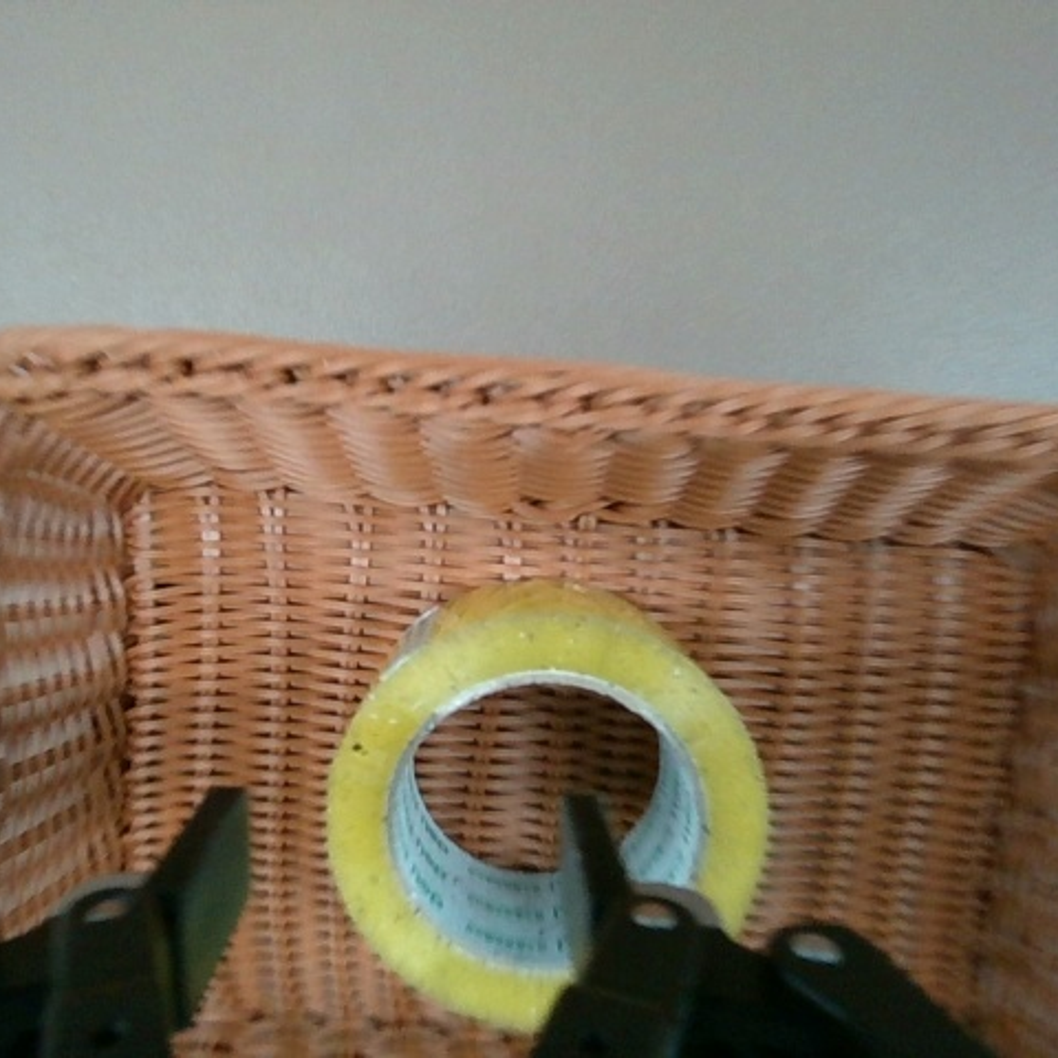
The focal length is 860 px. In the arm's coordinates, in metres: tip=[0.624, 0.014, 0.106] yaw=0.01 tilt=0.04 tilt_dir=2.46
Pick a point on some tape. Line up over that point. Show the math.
Tape: pixel (514, 644)
Going straight down, the gripper lands at: (426, 755)
Error right in the image ≈ 0.023 m
Error up in the image ≈ 0.033 m
Image right, in the arm's axes = (cos(yaw), sin(yaw)) = (cos(0.01), sin(0.01)) = (1.000, 0.010)
Image up, in the arm's axes = (-sin(yaw), cos(yaw)) = (-0.010, 1.000)
Move = error right * image right + error up * image up = 0.023 * (1.000, 0.010) + 0.033 * (-0.010, 1.000) = (0.023, 0.033) m
Target = tip + move = (0.624, 0.014) + (0.023, 0.033) = (0.647, 0.047) m
Length of the move = sqrt(0.023^2 + 0.033^2) = 0.040 m
Already lined up (within 0.02 m)? 0.040 >= 0.02, so no
